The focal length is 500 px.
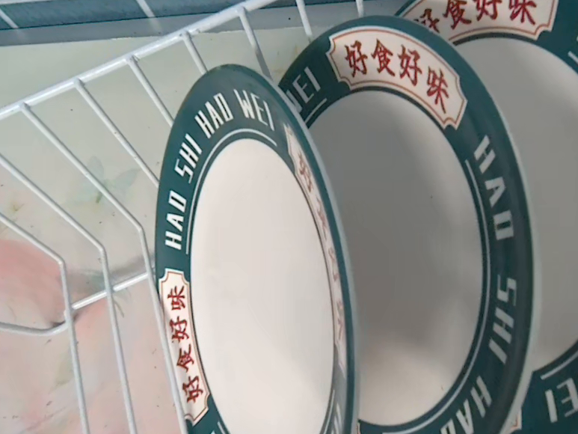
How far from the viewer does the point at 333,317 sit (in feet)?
0.542

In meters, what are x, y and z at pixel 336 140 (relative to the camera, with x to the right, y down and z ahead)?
(0.023, -0.031, 0.228)

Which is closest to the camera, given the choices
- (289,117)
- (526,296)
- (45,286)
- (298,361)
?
(526,296)

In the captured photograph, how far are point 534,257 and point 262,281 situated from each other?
11.4 centimetres

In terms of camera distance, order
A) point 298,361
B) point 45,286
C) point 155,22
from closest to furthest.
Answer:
point 298,361, point 45,286, point 155,22

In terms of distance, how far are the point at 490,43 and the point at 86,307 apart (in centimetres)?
26.9

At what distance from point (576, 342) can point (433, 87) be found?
9.8 centimetres

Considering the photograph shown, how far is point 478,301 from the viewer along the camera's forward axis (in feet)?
0.535

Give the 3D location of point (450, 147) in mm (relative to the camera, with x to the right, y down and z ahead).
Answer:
(57, -22, 174)

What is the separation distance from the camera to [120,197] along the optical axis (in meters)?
0.348

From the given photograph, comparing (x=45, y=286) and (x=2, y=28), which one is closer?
(x=45, y=286)

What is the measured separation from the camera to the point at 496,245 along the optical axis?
6.07 inches

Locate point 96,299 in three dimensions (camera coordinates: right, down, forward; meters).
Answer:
(-0.118, 0.050, 0.325)

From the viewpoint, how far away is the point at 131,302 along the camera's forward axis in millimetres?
319

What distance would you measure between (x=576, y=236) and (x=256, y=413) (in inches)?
5.73

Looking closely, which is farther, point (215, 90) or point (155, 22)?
point (155, 22)

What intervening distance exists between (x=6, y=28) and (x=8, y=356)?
0.277 meters

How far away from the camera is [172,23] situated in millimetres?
415

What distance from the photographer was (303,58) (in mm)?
229

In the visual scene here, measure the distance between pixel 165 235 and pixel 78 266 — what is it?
0.290ft

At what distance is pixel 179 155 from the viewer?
0.855 feet

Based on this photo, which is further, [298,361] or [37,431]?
[37,431]

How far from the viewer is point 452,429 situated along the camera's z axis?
16.7cm
